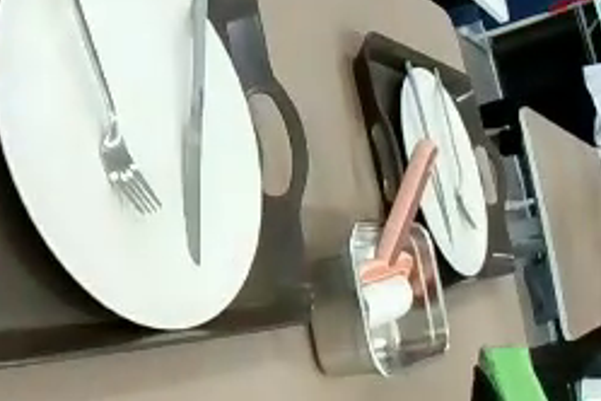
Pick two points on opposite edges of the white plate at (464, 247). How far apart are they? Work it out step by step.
Real size ≈ 25.2 cm
Edge pixels: (419, 69), (471, 273)
Size in pixels = √((471 - 419)² + (273 - 69)²) = 211 px
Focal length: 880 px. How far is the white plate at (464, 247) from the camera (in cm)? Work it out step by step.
Distance = focal length · real size / size in pixels = 880 · 25.2 / 211 = 105.1 cm
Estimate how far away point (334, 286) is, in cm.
67.1
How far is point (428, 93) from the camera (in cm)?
104.8
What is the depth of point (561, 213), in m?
2.289
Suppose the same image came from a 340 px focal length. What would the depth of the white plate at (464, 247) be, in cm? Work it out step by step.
Distance = focal length · real size / size in pixels = 340 · 25.2 / 211 = 40.6 cm
